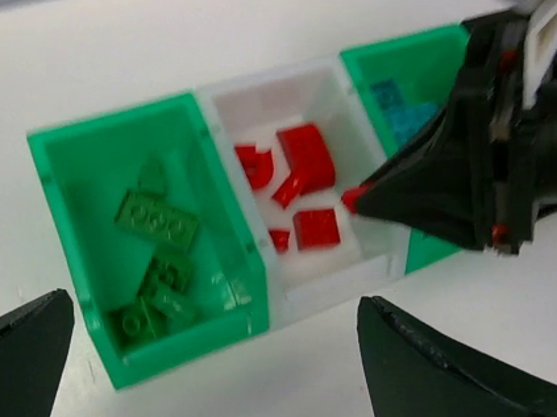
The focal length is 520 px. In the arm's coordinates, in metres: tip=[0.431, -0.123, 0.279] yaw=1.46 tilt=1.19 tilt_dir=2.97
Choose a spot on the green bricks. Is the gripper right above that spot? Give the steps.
Green bricks: pixel (159, 222)
Going straight down, the gripper lands at: (177, 363)
Error right in the image ≈ -0.018 m
Error up in the image ≈ 0.112 m
Image right, in the arm's axes = (cos(yaw), sin(yaw)) = (cos(1.46), sin(1.46)) = (0.111, 0.994)
Image up, in the arm's axes = (-sin(yaw), cos(yaw)) = (-0.994, 0.111)
Move = error right × image right + error up × image up = -0.018 × (0.111, 0.994) + 0.112 × (-0.994, 0.111) = (-0.113, -0.005) m
Target = tip + move = (0.431, -0.123) + (-0.113, -0.005) = (0.318, -0.128) m
Distance to move = √((-0.113)² + (-0.005)²) = 0.113 m
Lined up (within 0.02 m)? 0.113 ≥ 0.02, so no
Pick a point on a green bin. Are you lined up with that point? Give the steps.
Green bin: pixel (91, 186)
Going straight down, the gripper lands at: (177, 363)
Error right in the image ≈ -0.075 m
Error up in the image ≈ 0.141 m
Image right, in the arm's axes = (cos(yaw), sin(yaw)) = (cos(1.46), sin(1.46)) = (0.111, 0.994)
Image up, in the arm's axes = (-sin(yaw), cos(yaw)) = (-0.994, 0.111)
Move = error right × image right + error up × image up = -0.075 × (0.111, 0.994) + 0.141 × (-0.994, 0.111) = (-0.148, -0.059) m
Target = tip + move = (0.431, -0.123) + (-0.148, -0.059) = (0.283, -0.182) m
Distance to move = √((-0.148)² + (-0.059)²) = 0.159 m
Lined up (within 0.02 m)? 0.159 ≥ 0.02, so no
